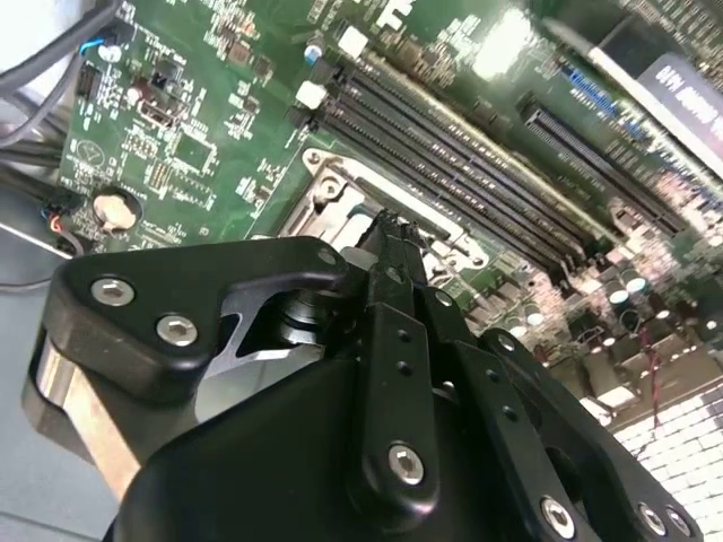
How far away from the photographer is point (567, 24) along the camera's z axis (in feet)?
0.374

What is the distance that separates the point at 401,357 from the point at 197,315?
0.124ft

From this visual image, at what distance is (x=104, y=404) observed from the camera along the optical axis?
65 mm

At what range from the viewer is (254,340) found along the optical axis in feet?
0.342

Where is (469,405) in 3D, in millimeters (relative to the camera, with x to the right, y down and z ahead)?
(21, 26, 86)

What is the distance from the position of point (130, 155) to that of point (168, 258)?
0.470 feet

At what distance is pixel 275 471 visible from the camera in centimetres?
6.0

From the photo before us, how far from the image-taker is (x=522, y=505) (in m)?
0.063

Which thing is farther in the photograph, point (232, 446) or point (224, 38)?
point (224, 38)

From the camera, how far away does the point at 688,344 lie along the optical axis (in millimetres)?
224

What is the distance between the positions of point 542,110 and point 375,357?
0.128 meters

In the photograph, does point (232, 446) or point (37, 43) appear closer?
point (232, 446)

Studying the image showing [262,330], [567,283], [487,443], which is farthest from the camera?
[567,283]

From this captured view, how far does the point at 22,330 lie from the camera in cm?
19.8

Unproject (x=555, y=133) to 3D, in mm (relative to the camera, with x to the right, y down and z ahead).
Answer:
(74, -51, 169)

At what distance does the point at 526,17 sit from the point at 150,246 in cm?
20.0

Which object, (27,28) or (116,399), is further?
(27,28)

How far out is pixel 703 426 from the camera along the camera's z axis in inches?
8.17

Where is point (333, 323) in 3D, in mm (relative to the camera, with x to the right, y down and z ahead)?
(-6, 14, 112)

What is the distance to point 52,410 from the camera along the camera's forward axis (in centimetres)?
7.5

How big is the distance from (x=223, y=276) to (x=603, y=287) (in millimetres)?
204

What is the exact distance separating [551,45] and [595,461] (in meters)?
0.139

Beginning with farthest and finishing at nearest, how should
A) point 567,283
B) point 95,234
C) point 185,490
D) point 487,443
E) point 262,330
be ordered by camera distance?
1. point 95,234
2. point 567,283
3. point 262,330
4. point 487,443
5. point 185,490
